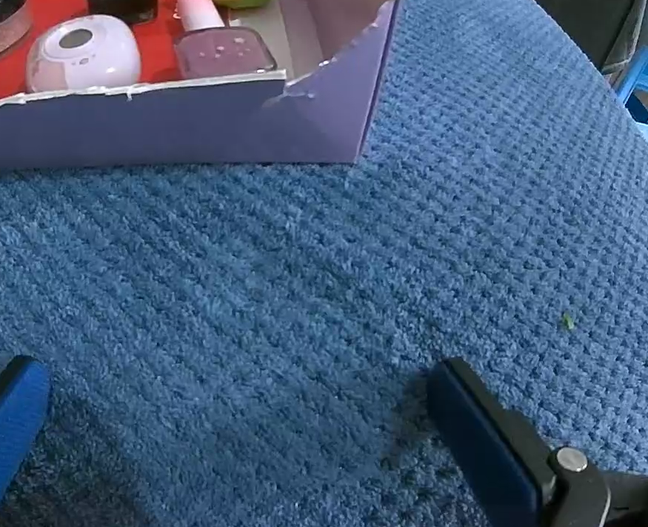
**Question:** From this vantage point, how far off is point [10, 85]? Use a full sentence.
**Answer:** From the lens, point [10, 85] is about 15.2 cm away.

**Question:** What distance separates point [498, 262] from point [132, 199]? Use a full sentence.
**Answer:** The real-world distance between point [498, 262] and point [132, 199] is approximately 12.1 cm.

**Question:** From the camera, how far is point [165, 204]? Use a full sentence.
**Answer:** The estimated depth of point [165, 204] from the camera is 13.4 cm.

